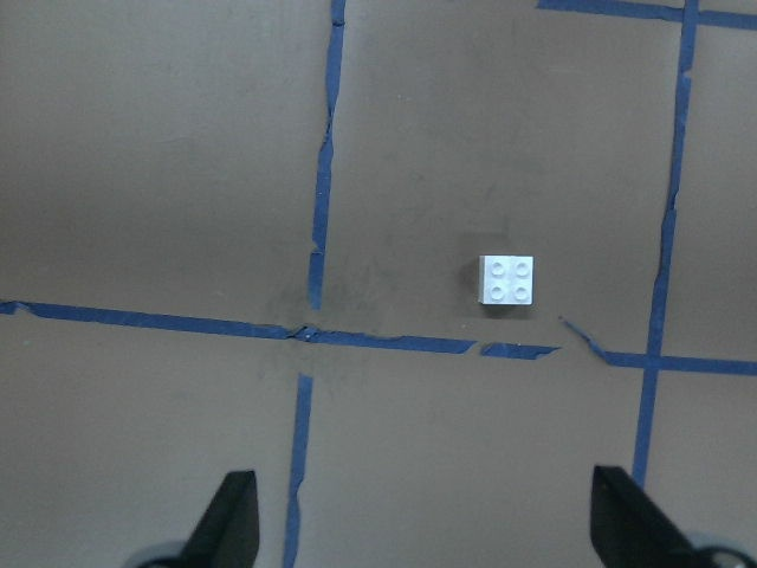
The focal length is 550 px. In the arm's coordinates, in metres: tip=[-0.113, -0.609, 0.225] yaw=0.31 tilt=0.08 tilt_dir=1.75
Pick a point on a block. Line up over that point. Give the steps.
Block: at (505, 277)
Where the gripper would land: (396, 364)
Error right in the picture ≈ 0.071 m
Error up in the picture ≈ 0.059 m
Picture right, in the arm's axes = (cos(yaw), sin(yaw)) = (cos(0.31), sin(0.31)) = (0.952, 0.305)
Picture up, in the arm's axes = (-sin(yaw), cos(yaw)) = (-0.305, 0.952)
Move = error right · picture right + error up · picture up = 0.071 · (0.952, 0.305) + 0.059 · (-0.305, 0.952) = (0.050, 0.078) m
New position = tip + move = (-0.113, -0.609) + (0.050, 0.078) = (-0.063, -0.531) m
Length of the move = √(0.050² + 0.078²) = 0.093 m
Lined up before moving (within 0.02 m)? 0.093 ≥ 0.02, so no
